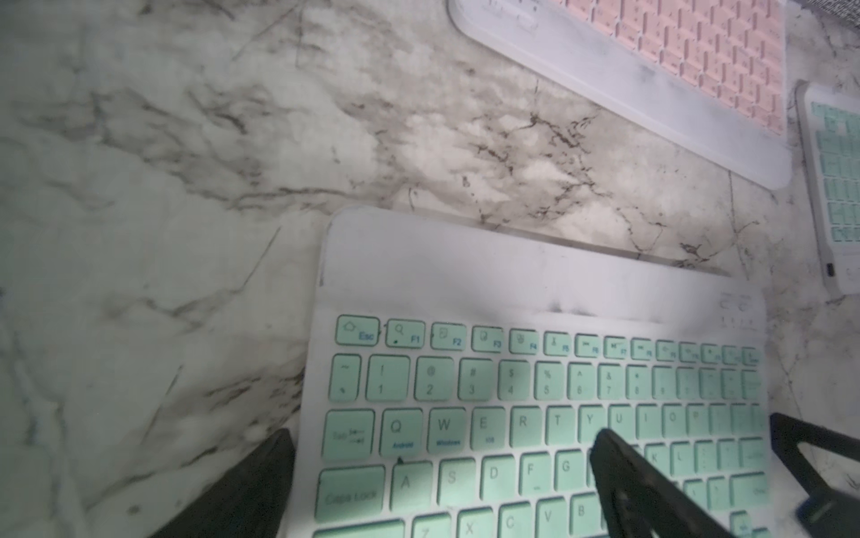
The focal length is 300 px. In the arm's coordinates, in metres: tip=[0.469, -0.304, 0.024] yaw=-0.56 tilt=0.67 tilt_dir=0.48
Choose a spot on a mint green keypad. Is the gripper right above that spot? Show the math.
Mint green keypad: at (524, 342)
Spot straight below the gripper: (429, 433)
Offset right in the image ≈ 0.039 m
Offset up in the image ≈ 0.027 m
Image right, in the arm's axes = (cos(yaw), sin(yaw)) = (cos(-0.56), sin(-0.56)) = (0.847, -0.531)
Image up, in the arm's axes = (-sin(yaw), cos(yaw)) = (0.531, 0.847)
Move = offset right × image right + offset up × image up = 0.039 × (0.847, -0.531) + 0.027 × (0.531, 0.847) = (0.047, 0.002) m
Target = tip + move = (0.469, -0.304) + (0.047, 0.002) = (0.516, -0.302) m
Length of the move = √(0.047² + 0.002²) = 0.047 m
Lined up (within 0.02 m)? 0.047 ≥ 0.02, so no
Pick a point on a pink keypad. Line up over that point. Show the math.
Pink keypad: at (715, 41)
Spot straight below the gripper: (429, 433)
Offset right in the image ≈ 0.179 m
Offset up in the image ≈ 0.188 m
Image right, in the arm's axes = (cos(yaw), sin(yaw)) = (cos(-0.56), sin(-0.56)) = (0.847, -0.531)
Image up, in the arm's axes = (-sin(yaw), cos(yaw)) = (0.531, 0.847)
Move = offset right × image right + offset up × image up = 0.179 × (0.847, -0.531) + 0.188 × (0.531, 0.847) = (0.251, 0.064) m
Target = tip + move = (0.469, -0.304) + (0.251, 0.064) = (0.720, -0.240) m
Length of the move = √(0.251² + 0.064²) = 0.259 m
Lined up before the move (within 0.02 m)? 0.259 ≥ 0.02, so no
